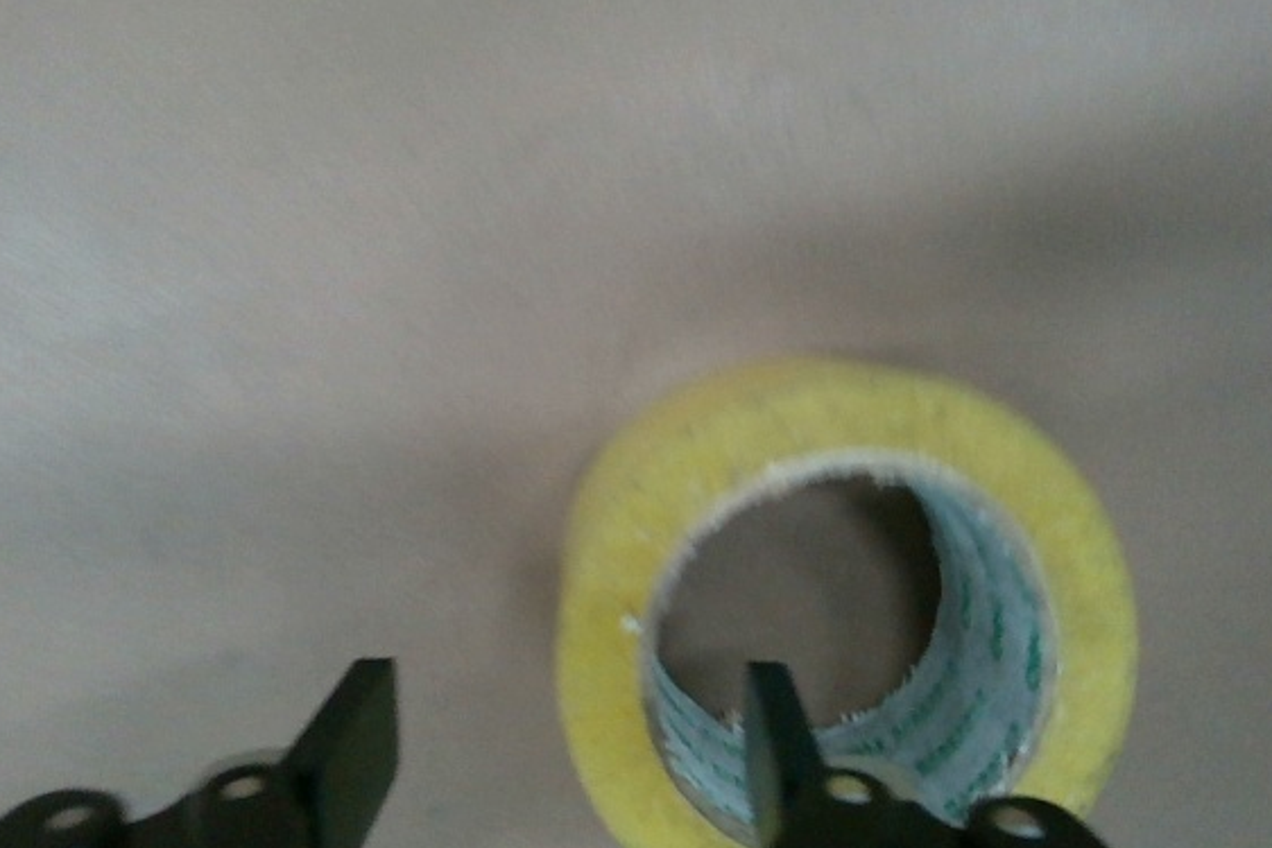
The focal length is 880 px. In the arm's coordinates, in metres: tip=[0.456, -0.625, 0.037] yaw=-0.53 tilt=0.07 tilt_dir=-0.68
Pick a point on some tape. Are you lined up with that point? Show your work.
Tape: at (840, 419)
Going straight down, the gripper lands at: (567, 734)
Error right in the image ≈ 0.048 m
Error up in the image ≈ 0.059 m
Image right, in the arm's axes = (cos(yaw), sin(yaw)) = (cos(-0.53), sin(-0.53)) = (0.863, -0.506)
Image up, in the arm's axes = (-sin(yaw), cos(yaw)) = (0.506, 0.863)
Move = error right · image right + error up · image up = 0.048 · (0.863, -0.506) + 0.059 · (0.506, 0.863) = (0.071, 0.027) m
Target = tip + move = (0.456, -0.625) + (0.071, 0.027) = (0.527, -0.598) m
Distance to move = √(0.071² + 0.027²) = 0.076 m
Lined up (within 0.02 m)? 0.076 ≥ 0.02, so no
